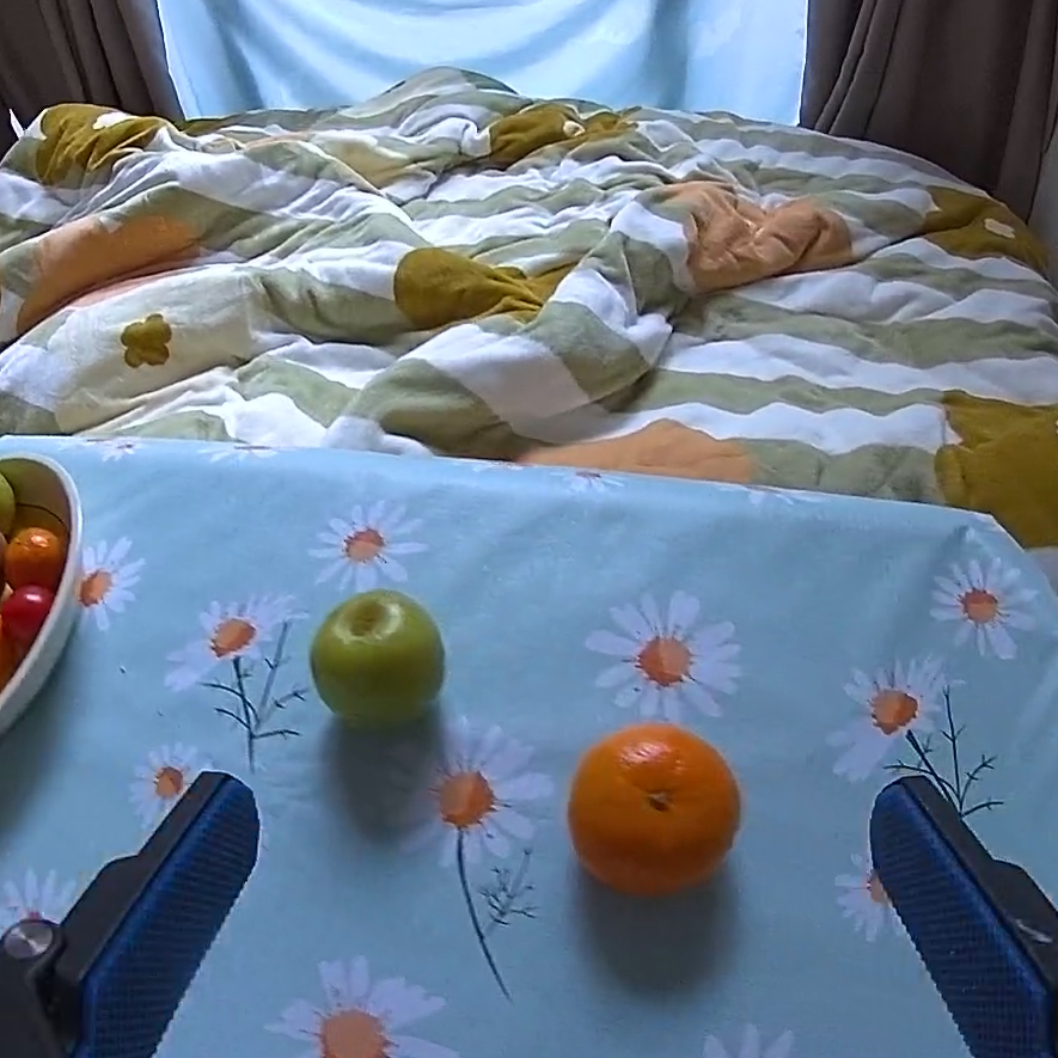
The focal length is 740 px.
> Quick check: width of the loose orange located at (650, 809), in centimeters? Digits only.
5.6
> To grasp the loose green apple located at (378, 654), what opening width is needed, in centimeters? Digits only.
5.0
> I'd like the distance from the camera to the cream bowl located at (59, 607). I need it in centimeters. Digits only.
28.1
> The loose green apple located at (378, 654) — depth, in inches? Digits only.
9.9
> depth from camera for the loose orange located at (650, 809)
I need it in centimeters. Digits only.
21.9
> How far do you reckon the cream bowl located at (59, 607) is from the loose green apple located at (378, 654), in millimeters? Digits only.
169
